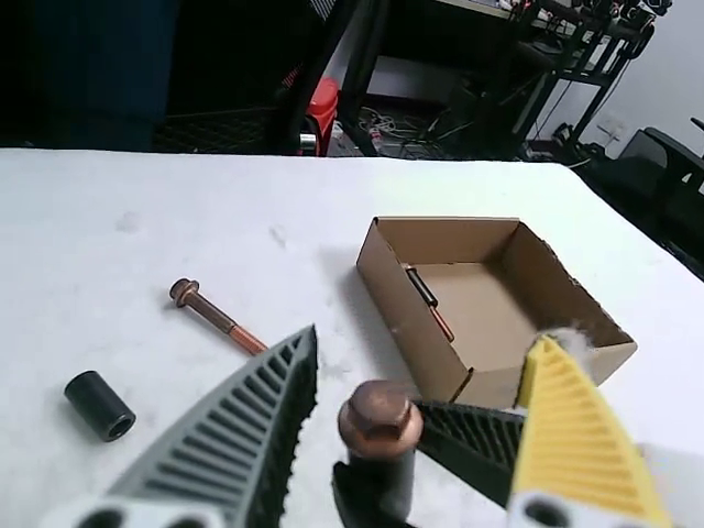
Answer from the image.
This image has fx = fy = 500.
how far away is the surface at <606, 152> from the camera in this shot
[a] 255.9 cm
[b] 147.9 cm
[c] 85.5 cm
a
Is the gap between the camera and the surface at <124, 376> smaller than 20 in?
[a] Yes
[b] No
a
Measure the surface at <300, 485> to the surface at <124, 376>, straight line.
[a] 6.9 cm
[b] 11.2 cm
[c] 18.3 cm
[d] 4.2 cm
b
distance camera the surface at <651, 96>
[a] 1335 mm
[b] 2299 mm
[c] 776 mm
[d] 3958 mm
b
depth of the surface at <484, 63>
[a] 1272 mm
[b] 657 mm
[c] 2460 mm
c
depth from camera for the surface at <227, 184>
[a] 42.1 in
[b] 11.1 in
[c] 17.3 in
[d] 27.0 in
c
